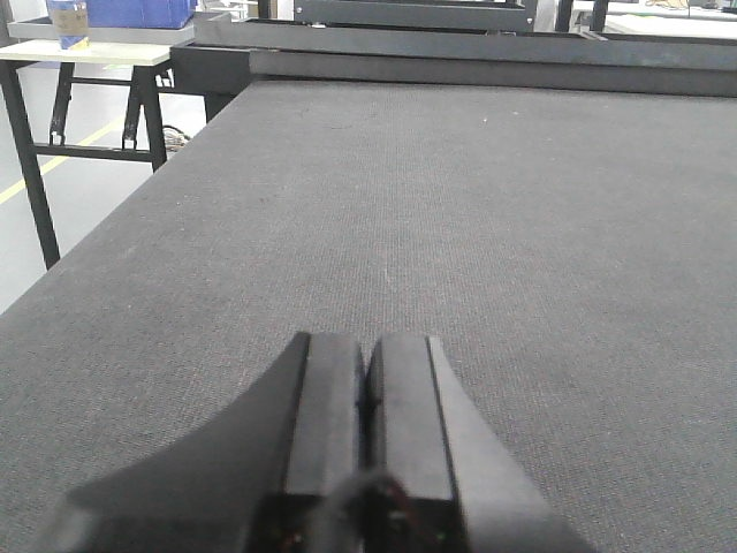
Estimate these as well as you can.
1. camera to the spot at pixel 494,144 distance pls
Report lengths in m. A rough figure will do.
The depth is 0.73 m.
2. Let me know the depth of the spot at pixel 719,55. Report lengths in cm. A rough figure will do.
About 128 cm.
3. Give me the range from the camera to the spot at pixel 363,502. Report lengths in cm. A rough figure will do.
I'd say 8 cm.
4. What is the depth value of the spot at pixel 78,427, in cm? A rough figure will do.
26 cm from the camera.
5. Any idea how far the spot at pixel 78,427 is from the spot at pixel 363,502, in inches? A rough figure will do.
Roughly 9 in.
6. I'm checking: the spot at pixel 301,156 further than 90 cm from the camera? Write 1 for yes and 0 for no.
0
